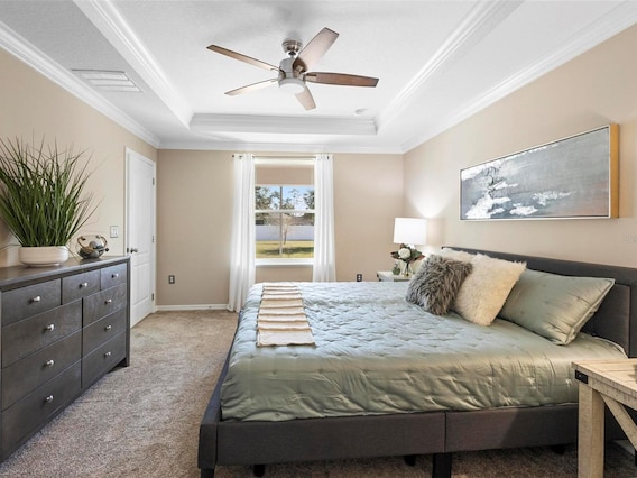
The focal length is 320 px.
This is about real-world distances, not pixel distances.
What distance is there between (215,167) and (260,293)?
250 cm

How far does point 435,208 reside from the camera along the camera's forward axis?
3938mm

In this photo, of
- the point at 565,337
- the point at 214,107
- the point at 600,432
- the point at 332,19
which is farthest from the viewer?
the point at 214,107

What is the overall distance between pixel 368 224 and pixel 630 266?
325 cm

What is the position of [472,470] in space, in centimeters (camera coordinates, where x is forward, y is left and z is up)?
(167, -79, -119)

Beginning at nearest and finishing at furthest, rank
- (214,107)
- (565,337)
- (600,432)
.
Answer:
1. (600,432)
2. (565,337)
3. (214,107)

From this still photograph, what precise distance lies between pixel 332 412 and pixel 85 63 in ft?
9.55

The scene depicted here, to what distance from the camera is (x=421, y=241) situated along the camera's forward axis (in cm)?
389

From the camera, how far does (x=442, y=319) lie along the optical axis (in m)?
2.20

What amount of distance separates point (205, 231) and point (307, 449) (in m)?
3.68

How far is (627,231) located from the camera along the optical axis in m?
1.85

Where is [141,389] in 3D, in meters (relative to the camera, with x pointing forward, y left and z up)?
(2.35, 1.35, -1.15)

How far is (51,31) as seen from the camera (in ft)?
6.30

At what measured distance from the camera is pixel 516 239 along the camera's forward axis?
2.65m

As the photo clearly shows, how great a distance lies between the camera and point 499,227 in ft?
9.30

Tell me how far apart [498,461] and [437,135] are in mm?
3271

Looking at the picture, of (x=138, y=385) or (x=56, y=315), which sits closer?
(x=56, y=315)

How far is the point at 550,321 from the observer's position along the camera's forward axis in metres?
1.84

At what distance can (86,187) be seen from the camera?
9.40ft

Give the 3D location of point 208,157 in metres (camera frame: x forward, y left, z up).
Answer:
(4.55, 1.62, 1.19)

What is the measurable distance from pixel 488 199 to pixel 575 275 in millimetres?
1065

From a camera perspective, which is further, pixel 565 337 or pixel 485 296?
pixel 485 296
